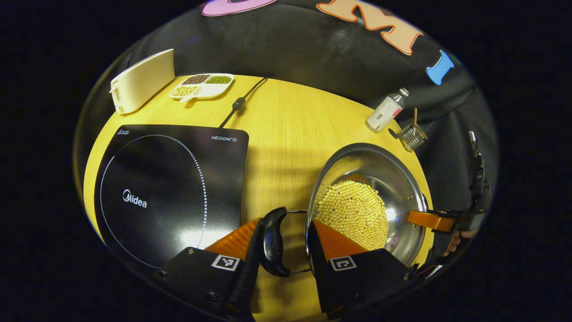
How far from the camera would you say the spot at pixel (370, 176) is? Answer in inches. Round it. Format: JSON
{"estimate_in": 8}
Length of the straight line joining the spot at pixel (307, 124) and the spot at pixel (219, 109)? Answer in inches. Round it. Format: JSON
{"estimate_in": 7}
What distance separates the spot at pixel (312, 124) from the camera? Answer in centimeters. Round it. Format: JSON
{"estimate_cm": 29}
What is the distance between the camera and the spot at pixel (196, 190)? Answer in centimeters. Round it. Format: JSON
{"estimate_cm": 12}
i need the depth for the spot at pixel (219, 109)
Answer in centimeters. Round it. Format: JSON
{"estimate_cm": 25}
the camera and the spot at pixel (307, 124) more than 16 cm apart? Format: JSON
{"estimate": true}
